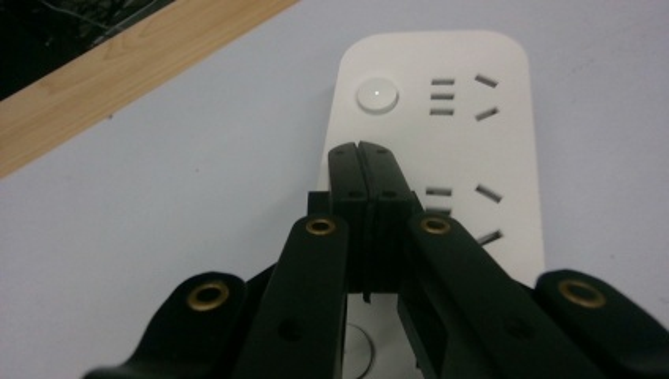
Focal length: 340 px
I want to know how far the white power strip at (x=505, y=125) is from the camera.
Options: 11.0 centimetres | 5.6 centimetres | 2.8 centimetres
11.0 centimetres
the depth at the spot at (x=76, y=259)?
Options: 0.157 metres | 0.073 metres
0.157 metres
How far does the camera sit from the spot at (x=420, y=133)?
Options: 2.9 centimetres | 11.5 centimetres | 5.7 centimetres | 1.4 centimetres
11.5 centimetres
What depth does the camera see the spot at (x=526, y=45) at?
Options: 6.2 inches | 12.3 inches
6.2 inches
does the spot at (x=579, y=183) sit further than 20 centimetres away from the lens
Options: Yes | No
No
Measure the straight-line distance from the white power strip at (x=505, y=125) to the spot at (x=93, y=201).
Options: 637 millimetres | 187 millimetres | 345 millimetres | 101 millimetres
187 millimetres
